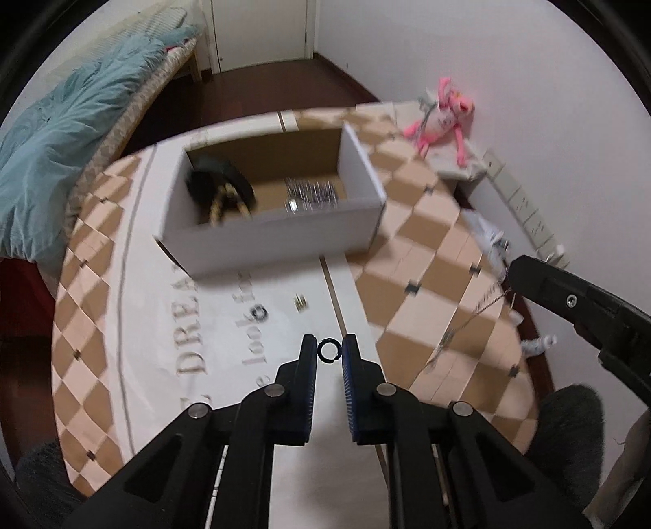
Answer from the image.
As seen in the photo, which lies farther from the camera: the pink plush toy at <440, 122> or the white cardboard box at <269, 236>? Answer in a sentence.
The farther one is the pink plush toy.
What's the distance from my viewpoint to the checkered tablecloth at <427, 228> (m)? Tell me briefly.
Estimated at 0.258 metres.
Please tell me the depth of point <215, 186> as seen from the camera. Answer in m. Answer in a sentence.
Its depth is about 0.246 metres.
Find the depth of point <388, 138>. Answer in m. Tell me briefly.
About 0.331 metres from the camera.
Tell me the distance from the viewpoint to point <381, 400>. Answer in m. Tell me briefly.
Roughly 0.074 metres.
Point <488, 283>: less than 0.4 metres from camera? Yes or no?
yes
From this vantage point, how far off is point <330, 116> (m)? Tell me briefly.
Roughly 0.350 metres from the viewpoint.
